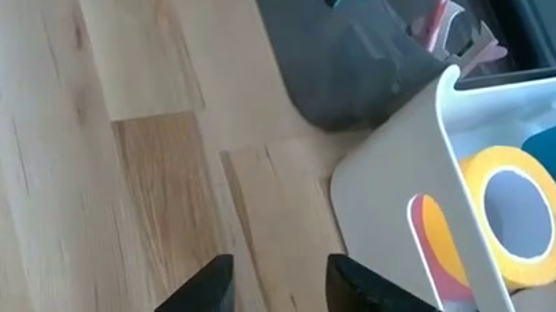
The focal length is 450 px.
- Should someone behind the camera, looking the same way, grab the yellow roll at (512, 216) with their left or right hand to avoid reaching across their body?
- right
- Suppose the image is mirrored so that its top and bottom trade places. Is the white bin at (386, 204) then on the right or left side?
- right
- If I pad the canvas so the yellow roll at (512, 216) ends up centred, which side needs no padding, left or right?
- left
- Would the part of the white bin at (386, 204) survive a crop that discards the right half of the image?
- no
